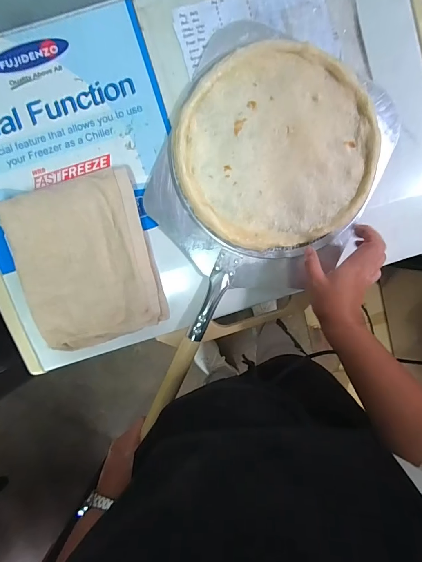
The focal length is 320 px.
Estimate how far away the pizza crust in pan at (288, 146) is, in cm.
45.0
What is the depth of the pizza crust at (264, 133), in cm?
44.0
